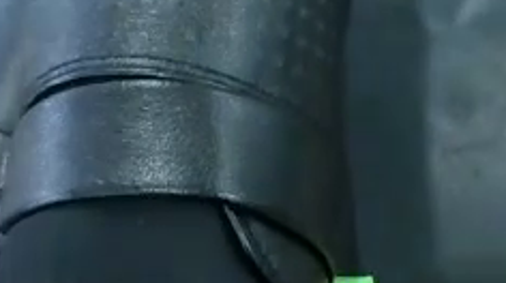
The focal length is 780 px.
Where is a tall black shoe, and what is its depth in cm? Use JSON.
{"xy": [174, 191], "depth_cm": 11.7}
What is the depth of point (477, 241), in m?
0.300
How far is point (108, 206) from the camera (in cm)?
11.6
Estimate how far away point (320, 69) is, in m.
0.145
